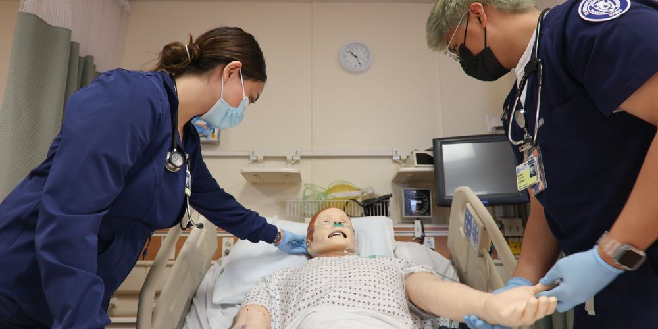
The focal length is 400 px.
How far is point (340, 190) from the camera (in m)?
3.09
